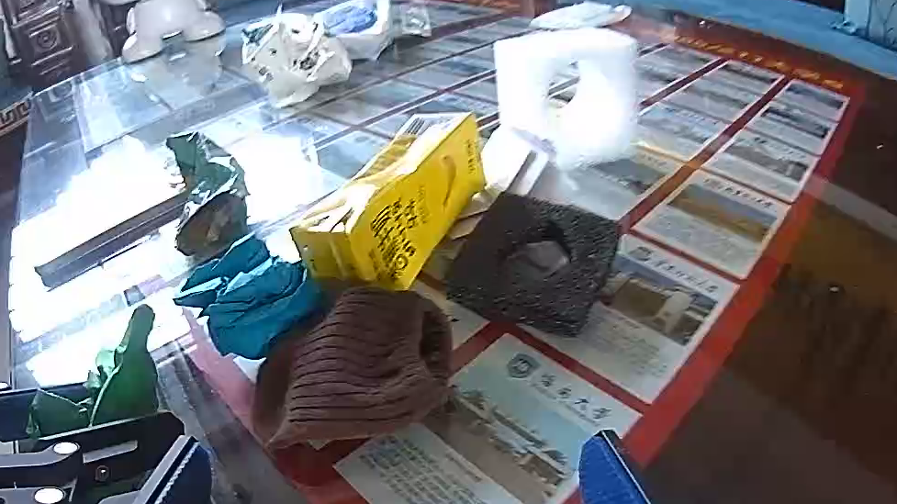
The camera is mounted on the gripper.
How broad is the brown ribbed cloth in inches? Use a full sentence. For the brown ribbed cloth, the width is 3.1 inches.
